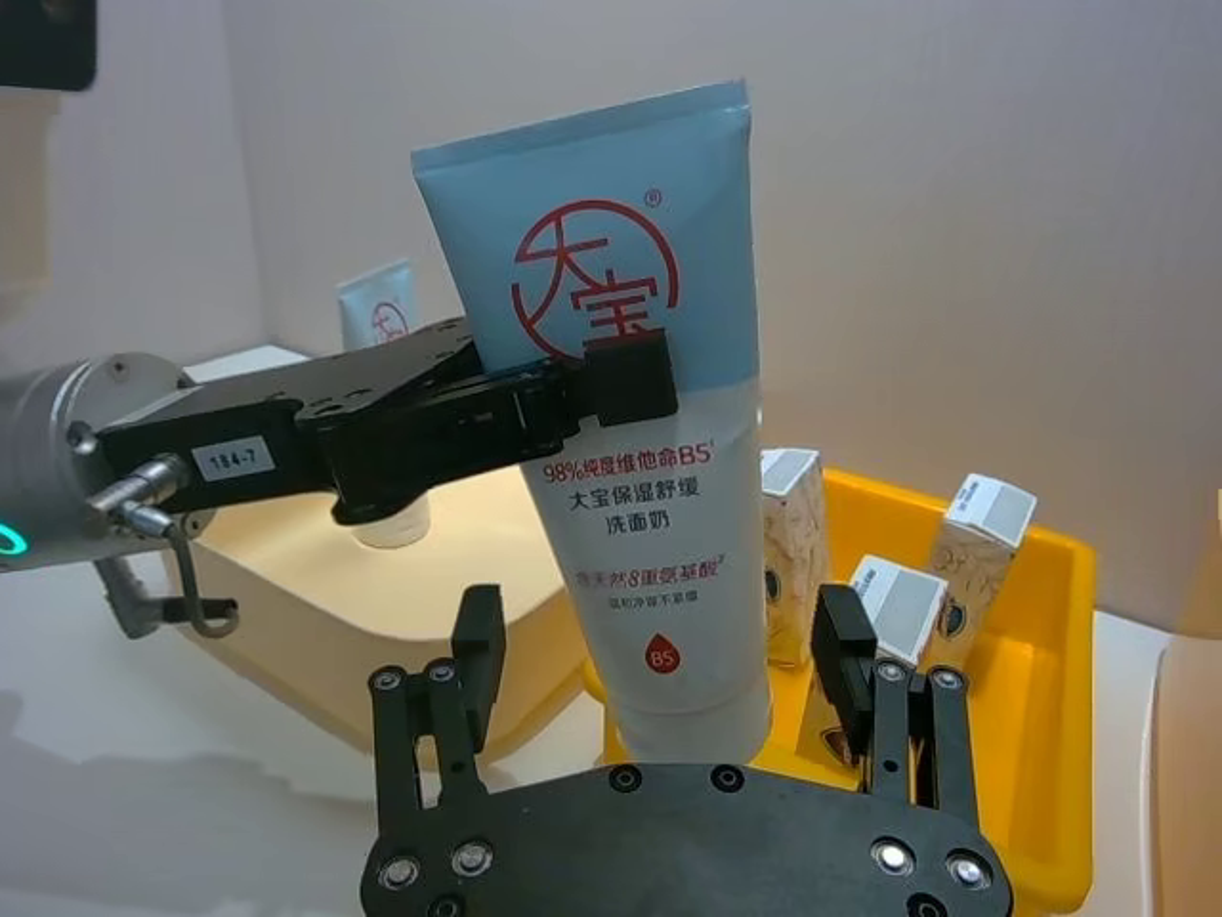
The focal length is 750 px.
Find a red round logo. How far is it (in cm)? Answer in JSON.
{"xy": [596, 266], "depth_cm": 15.8}
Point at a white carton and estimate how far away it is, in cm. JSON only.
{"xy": [982, 530], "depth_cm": 34.4}
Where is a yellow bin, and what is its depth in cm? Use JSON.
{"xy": [1028, 669], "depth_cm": 40.1}
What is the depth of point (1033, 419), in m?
0.457
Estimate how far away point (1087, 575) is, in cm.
37.3
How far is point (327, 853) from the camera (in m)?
0.298
